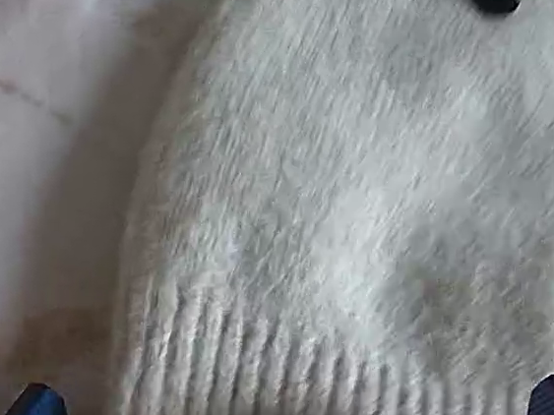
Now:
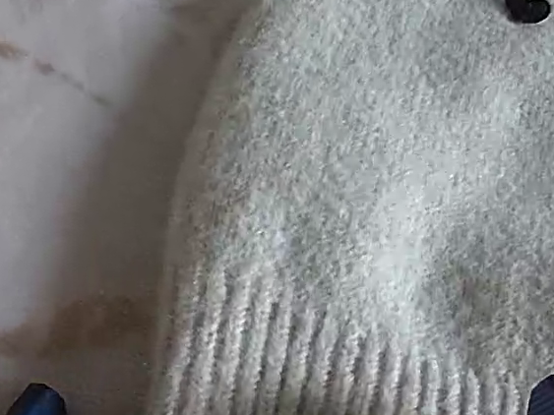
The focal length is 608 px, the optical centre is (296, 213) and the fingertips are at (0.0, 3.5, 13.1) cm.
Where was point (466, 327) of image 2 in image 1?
[427, 330]
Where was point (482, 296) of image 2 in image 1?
[445, 298]
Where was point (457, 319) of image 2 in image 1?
[417, 322]
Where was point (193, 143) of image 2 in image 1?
[147, 156]
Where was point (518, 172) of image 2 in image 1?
[483, 170]
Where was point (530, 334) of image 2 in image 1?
[495, 335]
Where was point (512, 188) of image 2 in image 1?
[477, 187]
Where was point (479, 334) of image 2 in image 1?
[441, 337]
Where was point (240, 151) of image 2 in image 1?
[193, 162]
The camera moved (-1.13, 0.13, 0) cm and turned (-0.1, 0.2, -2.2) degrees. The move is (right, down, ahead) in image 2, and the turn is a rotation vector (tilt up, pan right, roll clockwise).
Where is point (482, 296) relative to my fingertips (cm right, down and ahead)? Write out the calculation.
Match in image 1: (445, 298)
Lens distortion: too large to triangulate
Depth: about 14.2 cm
Right of the camera: about 4.5 cm
Down from the camera: about 2.0 cm
Offset = (right, down, depth) - fingertips = (4.5, 2.0, 14.2) - (0.0, 3.5, 13.1) = (4.5, -1.5, 1.1) cm
Is that point where the fingertips would close? maybe
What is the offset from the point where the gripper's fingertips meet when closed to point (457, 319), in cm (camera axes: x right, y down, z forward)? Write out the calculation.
Match in image 1: (417, 322)
Lens distortion: too large to triangulate
Depth: about 13.7 cm
Right of the camera = (x - centre x) * depth / focal length = (457 - 296) * 13.7 / 608 = 3.6 cm
Down from the camera = (y - centre y) * depth / focal length = (319 - 213) * 13.7 / 608 = 2.4 cm
Offset = (right, down, depth) - fingertips = (3.6, 2.4, 13.7) - (0.0, 3.5, 13.1) = (3.6, -1.1, 0.6) cm
Is that point where the fingertips would close? maybe
